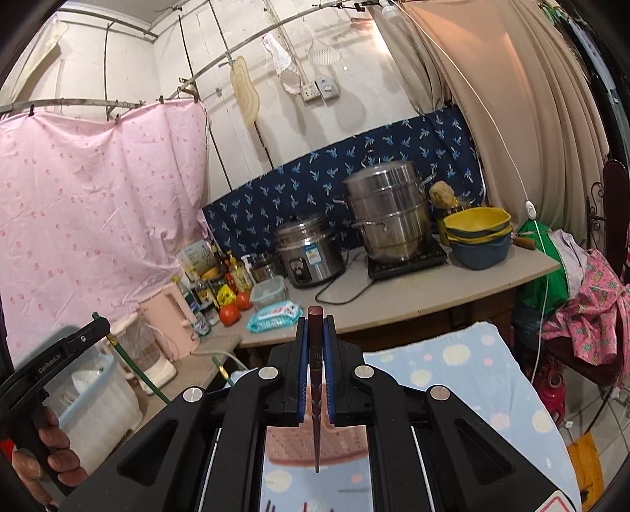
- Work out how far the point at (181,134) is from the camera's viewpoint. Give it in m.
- Relative to the camera, the point at (181,134) sits at a depth of 1.041 metres.
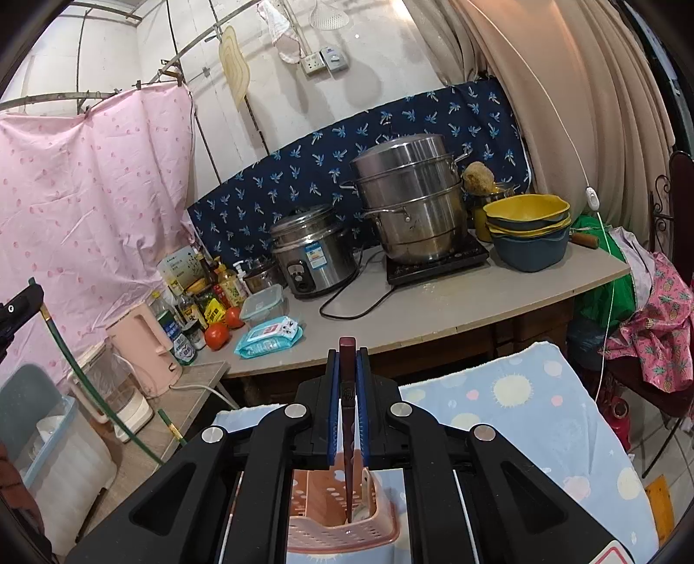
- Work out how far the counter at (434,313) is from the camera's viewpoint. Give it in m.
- Relative to the camera, the counter at (434,313) sits at a depth of 0.559 metres.
